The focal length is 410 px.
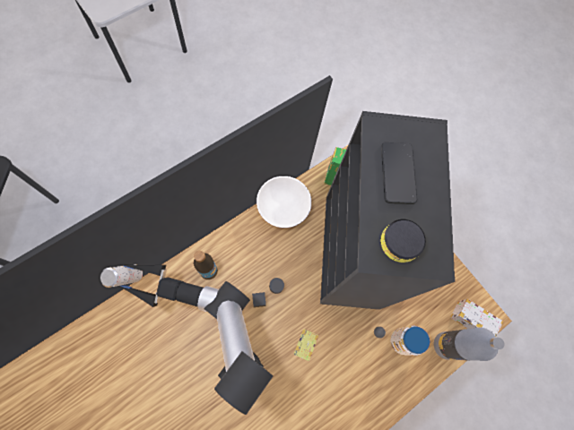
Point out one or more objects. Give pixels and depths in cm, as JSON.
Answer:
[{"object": "bowl", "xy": [283, 202], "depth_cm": 147.2}, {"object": "can", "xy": [119, 276], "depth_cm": 111.8}, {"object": "bottle", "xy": [468, 345], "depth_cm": 112.5}]

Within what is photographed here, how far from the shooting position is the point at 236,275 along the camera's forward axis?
138.1 centimetres

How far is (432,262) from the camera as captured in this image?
851 mm

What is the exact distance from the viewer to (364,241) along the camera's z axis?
857 millimetres

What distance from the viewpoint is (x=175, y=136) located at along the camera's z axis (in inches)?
90.78

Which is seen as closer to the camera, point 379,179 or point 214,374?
point 379,179

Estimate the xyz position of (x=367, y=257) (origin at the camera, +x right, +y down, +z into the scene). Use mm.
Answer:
(165, 88, 846)

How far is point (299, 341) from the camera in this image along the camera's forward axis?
132.5 cm

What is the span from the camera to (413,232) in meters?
0.83

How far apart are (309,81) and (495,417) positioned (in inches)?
79.70

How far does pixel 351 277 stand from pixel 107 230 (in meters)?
0.90

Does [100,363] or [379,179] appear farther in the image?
[100,363]

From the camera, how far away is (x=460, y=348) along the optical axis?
117.0 cm

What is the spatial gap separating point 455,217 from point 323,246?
1.15 metres

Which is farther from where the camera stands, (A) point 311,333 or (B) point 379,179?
(A) point 311,333

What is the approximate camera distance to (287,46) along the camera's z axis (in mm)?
2553

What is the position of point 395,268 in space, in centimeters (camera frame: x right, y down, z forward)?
(22.3, 10.9, 84.2)

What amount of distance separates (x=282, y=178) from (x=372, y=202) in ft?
1.96
